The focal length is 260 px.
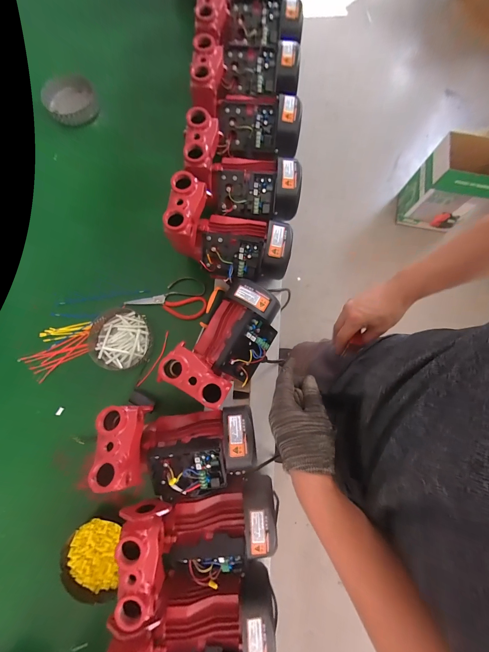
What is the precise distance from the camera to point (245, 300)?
0.502 metres

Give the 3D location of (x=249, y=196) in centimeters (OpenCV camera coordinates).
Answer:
(1.1, -28.0, 55.6)

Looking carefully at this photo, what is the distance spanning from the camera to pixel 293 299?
138.5 centimetres

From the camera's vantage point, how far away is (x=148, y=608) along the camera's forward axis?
1.155 feet

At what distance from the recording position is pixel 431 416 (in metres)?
0.239

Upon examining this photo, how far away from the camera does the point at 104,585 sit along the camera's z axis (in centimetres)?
48.7

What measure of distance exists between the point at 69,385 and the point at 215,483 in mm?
568

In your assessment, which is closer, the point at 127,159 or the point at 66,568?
the point at 66,568

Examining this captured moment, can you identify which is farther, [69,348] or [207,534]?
[69,348]

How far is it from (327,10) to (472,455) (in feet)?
8.520

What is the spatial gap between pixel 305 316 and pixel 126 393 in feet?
3.089

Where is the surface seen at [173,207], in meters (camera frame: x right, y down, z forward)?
(-0.122, -0.205, 0.444)

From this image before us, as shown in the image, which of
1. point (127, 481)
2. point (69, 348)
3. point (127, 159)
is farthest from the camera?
point (127, 159)

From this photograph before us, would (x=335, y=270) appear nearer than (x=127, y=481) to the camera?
No

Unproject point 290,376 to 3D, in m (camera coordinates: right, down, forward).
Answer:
(0.066, 0.072, 0.367)

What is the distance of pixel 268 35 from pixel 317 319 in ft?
3.478

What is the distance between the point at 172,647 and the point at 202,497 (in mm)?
214

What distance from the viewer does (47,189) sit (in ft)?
2.158

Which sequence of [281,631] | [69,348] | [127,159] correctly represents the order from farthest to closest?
[281,631] → [127,159] → [69,348]

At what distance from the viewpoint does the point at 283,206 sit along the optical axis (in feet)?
1.894

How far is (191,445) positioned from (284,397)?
0.193 m

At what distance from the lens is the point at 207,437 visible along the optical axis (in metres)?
0.452

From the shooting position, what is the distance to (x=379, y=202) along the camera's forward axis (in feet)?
5.008
